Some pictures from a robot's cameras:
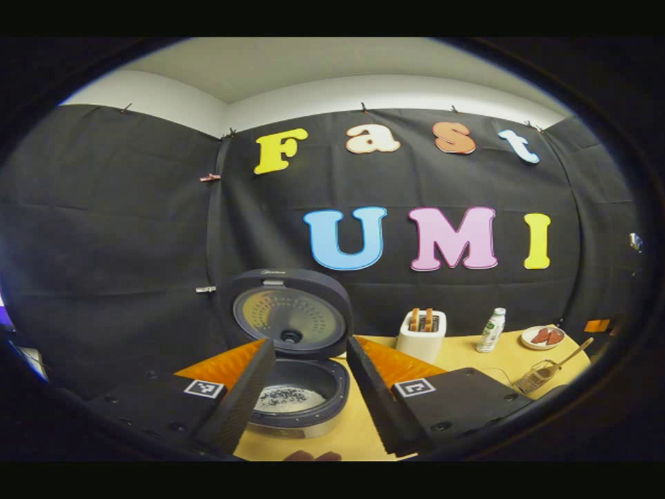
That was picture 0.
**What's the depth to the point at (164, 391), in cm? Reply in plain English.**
In camera coordinates, the point at (164, 391) has a depth of 5.2 centimetres.

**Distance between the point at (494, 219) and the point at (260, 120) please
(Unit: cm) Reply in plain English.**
Between the point at (494, 219) and the point at (260, 120), the distance is 134.8 centimetres.

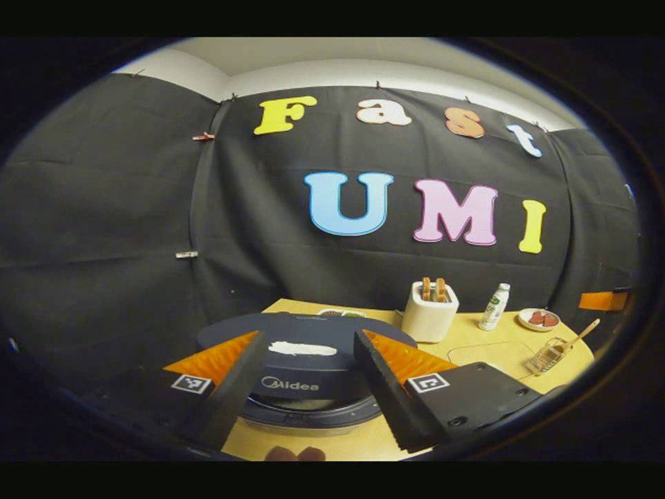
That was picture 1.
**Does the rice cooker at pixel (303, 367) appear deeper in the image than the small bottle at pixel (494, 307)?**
nope

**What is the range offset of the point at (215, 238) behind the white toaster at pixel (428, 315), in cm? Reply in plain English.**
The extra depth of the point at (215, 238) over the white toaster at pixel (428, 315) is 40.2 centimetres.

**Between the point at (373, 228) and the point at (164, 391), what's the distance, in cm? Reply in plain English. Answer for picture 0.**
The vector from the point at (373, 228) to the point at (164, 391) has a length of 85.3 centimetres.

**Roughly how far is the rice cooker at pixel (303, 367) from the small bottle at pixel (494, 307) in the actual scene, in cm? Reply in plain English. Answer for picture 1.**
The real-world distance between the rice cooker at pixel (303, 367) and the small bottle at pixel (494, 307) is approximately 64.2 centimetres.

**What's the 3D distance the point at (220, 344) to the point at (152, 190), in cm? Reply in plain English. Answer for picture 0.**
The point at (152, 190) lies at a distance from the point at (220, 344) of about 103.1 centimetres.

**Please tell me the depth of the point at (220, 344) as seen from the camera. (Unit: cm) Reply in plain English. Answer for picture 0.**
Measured from the camera, the point at (220, 344) is 106.1 centimetres away.

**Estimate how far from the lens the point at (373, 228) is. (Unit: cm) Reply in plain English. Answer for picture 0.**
The camera sees the point at (373, 228) at a depth of 85.8 centimetres.

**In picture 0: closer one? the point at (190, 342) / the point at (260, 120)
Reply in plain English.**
Of the point at (190, 342) and the point at (260, 120), the one in front from the camera's view is the point at (190, 342).

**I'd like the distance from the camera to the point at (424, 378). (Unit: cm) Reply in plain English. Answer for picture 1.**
The camera depth at the point at (424, 378) is 7.4 centimetres.

